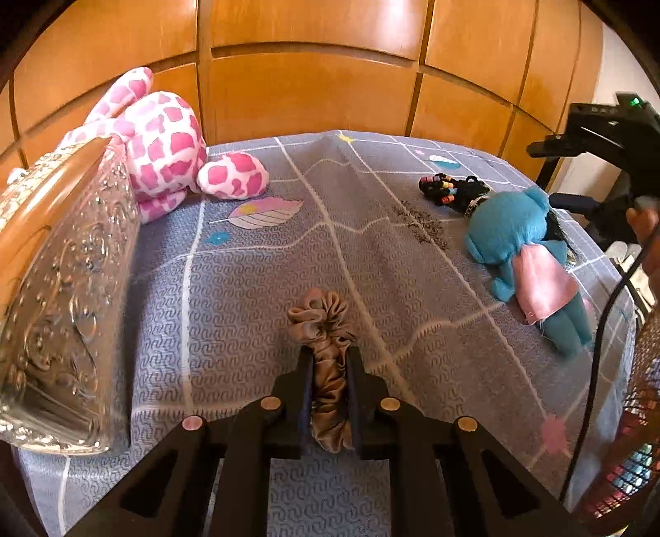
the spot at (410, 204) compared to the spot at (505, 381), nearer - the spot at (505, 381)
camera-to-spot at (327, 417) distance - 93 mm
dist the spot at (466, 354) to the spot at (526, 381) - 53 mm
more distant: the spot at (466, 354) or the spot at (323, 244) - the spot at (323, 244)
